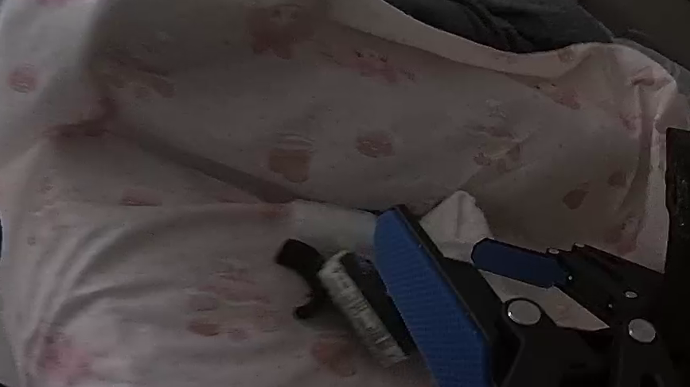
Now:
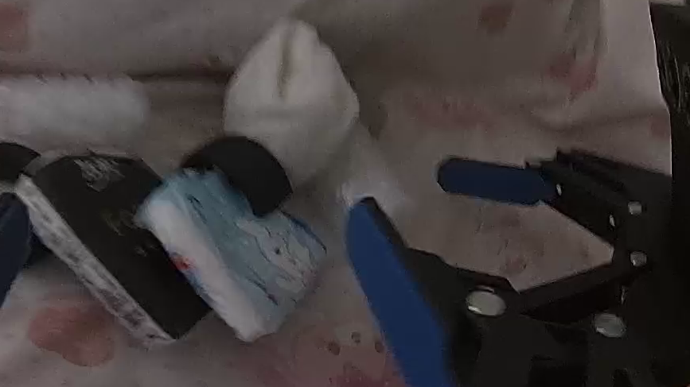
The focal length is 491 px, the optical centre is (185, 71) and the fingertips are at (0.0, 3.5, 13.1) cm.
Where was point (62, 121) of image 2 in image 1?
[335, 233]
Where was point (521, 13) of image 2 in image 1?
[592, 196]
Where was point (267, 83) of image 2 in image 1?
[449, 226]
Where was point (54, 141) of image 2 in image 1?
[331, 244]
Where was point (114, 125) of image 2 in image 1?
[361, 239]
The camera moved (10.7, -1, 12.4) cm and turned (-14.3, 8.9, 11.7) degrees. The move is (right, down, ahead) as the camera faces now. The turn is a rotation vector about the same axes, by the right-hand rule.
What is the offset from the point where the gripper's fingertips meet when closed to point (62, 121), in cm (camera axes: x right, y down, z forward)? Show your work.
Match in image 1: (335, 233)
Lens distortion: too large to triangulate
Estimated depth ≈ 18.8 cm
Right of the camera = (x − centre x) × depth / focal length = (62 − 185) × 18.8 / 491 = -4.7 cm
Down from the camera = (y − centre y) × depth / focal length = (121 − 71) × 18.8 / 491 = 1.9 cm
From the fingertips = (right, down, depth) − fingertips = (-4.7, 1.9, 18.8) − (0.0, 3.5, 13.1) = (-4.7, -1.6, 5.7) cm
Between the fingers? no
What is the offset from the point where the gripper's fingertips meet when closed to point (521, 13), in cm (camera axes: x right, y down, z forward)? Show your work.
Match in image 1: (592, 196)
Lens distortion: too large to triangulate
Estimated depth ≈ 25.8 cm
Right of the camera ≈ 21.5 cm
Down from the camera ≈ -3.7 cm
From the fingertips = (right, down, depth) − fingertips = (21.5, -3.7, 25.8) − (0.0, 3.5, 13.1) = (21.5, -7.2, 12.7) cm
Between the fingers? no
